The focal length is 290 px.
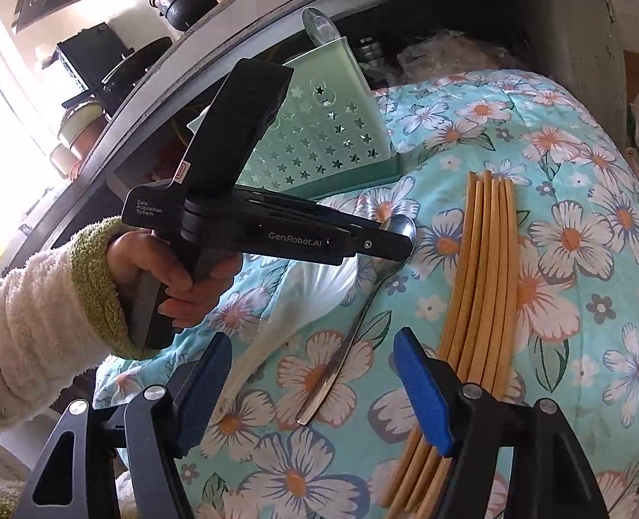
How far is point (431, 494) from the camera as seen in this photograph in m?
0.09

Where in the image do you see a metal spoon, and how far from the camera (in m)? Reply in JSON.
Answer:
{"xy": [351, 329], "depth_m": 0.181}

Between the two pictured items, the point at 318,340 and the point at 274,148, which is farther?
the point at 274,148

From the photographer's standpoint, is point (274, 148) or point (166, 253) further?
point (274, 148)

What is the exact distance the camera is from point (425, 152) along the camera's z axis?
0.867 feet

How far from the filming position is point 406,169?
267 mm

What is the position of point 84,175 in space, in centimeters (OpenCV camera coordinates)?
(-93.4, -34.1, 82.3)

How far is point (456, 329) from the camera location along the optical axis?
0.14 meters

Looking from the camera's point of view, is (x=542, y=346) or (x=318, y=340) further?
(x=318, y=340)

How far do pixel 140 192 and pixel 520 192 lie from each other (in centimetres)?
24.8

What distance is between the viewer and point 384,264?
19.9cm

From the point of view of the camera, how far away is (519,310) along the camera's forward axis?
4.98 inches

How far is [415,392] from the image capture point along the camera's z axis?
0.09m

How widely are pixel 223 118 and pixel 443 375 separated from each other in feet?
0.48

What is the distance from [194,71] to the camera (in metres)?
0.41

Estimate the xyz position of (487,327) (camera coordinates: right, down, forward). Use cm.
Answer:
(8.9, 3.6, 13.0)

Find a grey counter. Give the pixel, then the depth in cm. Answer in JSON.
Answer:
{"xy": [239, 35], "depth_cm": 34.5}

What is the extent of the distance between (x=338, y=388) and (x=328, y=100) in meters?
0.22

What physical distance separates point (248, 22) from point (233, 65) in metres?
0.12
